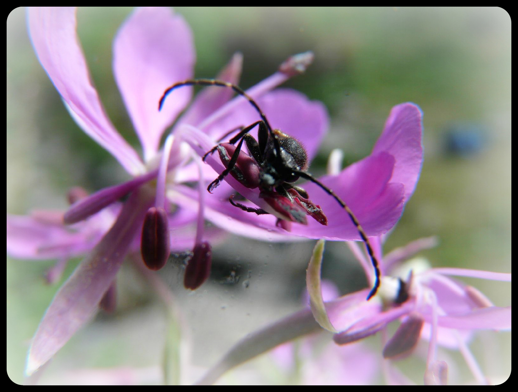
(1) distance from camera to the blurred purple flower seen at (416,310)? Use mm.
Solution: 32
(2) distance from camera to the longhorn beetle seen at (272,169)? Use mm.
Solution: 29
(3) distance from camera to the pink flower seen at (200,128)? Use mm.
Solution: 35
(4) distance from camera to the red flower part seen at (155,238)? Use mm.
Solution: 30
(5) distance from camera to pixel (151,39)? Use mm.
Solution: 39
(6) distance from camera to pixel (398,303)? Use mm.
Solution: 33
